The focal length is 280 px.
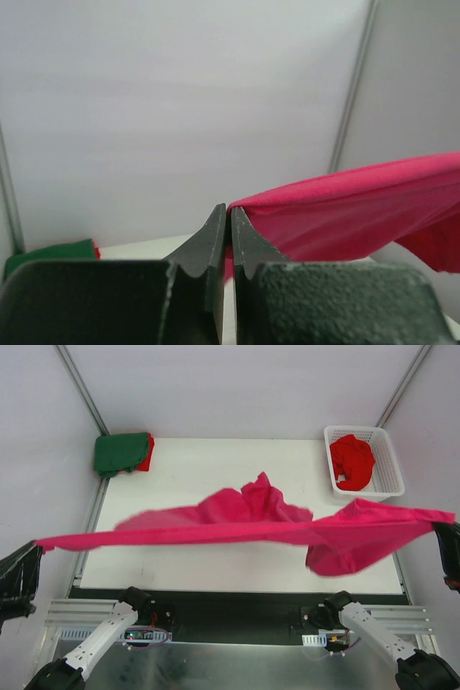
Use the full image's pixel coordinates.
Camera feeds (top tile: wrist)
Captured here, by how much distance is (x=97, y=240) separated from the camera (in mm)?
955

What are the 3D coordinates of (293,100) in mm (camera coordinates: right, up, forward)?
(233, 290, 1062)

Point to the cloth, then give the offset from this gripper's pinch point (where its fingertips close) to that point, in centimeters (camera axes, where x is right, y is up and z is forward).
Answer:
(345, 216), offset (6.9, -0.6, 1.6)

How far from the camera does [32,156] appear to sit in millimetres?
772

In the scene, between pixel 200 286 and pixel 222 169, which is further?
pixel 222 169

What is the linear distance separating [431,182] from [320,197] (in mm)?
77

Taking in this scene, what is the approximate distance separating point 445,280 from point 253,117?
82.5 cm

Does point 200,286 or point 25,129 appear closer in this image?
point 200,286

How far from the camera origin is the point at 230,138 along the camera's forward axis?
101.3 cm

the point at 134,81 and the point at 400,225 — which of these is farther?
the point at 134,81

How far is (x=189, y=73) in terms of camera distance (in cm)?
86.0

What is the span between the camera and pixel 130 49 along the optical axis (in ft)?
2.517

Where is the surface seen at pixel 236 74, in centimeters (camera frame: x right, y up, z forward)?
(1.6, 33.7, 92.6)

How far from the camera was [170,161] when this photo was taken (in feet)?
3.132

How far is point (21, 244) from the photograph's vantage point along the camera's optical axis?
84.3cm

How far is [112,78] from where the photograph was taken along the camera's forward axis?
778 millimetres

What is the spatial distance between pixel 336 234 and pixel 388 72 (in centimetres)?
107.0

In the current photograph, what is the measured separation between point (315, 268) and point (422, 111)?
111.6 centimetres
